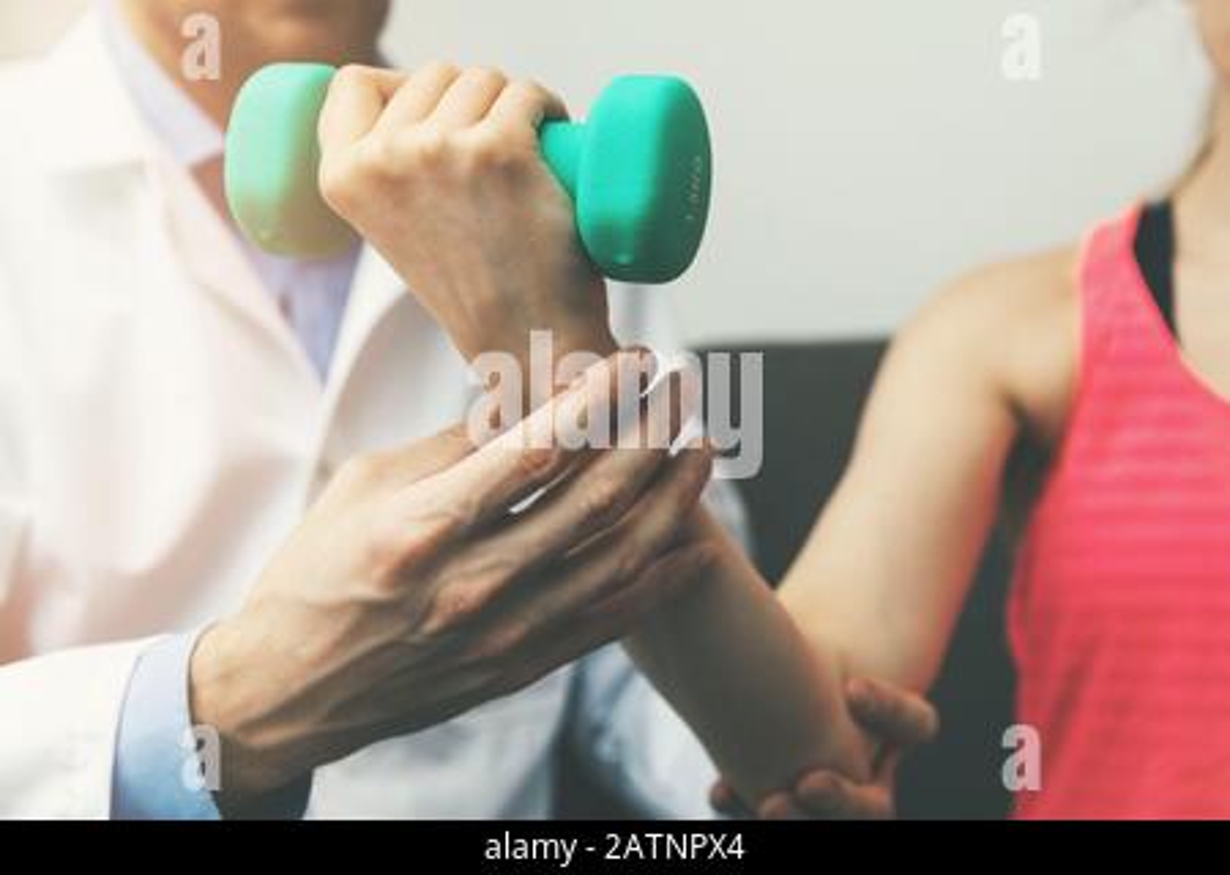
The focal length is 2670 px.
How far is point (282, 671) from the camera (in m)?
1.041
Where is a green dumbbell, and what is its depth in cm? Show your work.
Pixel: (594, 168)
Opposite edges: (228, 157), (709, 179)
Size in pixels = sqrt((709 - 228)^2 + (179 - 157)^2) = 482 px
Actual size: about 17.5 cm
Distance = focal length * actual size / size in pixels = 2670 * 17.5 / 482 = 96.9 cm
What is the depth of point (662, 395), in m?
1.019
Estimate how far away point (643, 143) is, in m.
0.949
